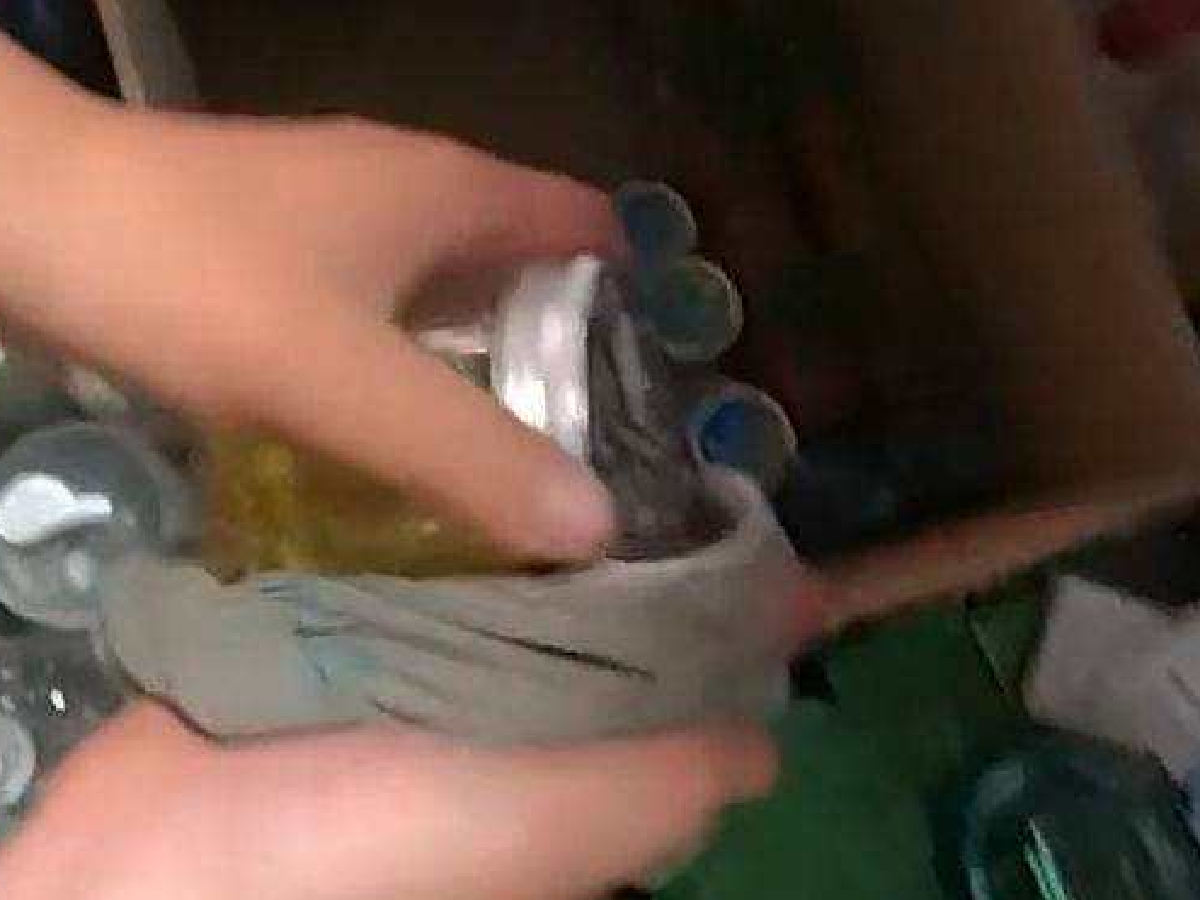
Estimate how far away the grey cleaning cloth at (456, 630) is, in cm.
24.3
